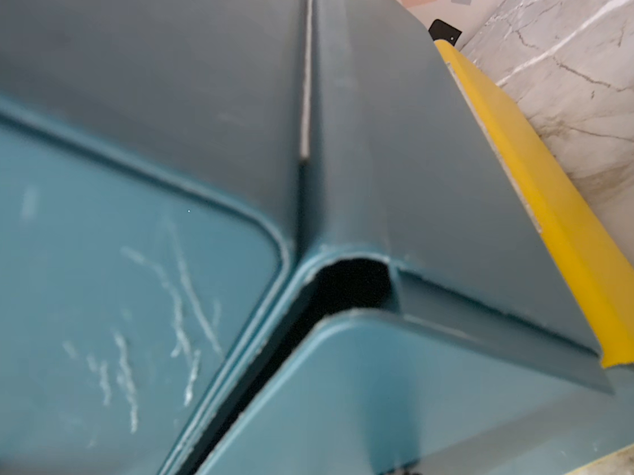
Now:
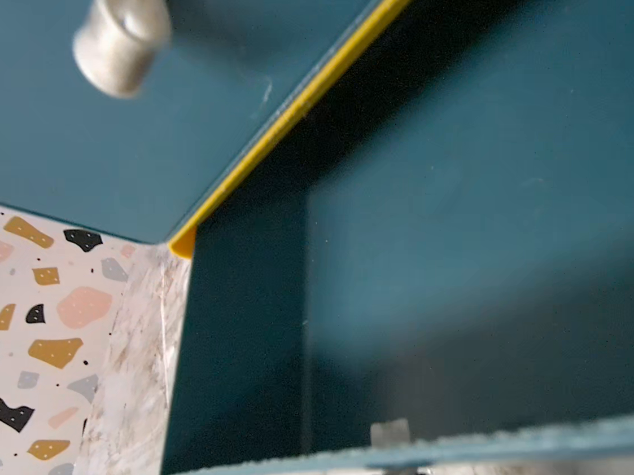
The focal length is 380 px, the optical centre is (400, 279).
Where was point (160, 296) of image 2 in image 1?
out of view
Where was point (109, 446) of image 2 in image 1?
out of view
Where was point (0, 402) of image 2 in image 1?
out of view
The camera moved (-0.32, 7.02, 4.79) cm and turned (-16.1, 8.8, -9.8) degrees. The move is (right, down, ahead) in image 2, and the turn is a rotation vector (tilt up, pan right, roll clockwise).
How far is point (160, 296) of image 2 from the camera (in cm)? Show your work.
In image 1: out of view, so can't triangulate
Estimated depth ≈ 40.7 cm
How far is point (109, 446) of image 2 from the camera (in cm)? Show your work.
In image 1: out of view, so can't triangulate
Estimated depth ≈ 40.7 cm
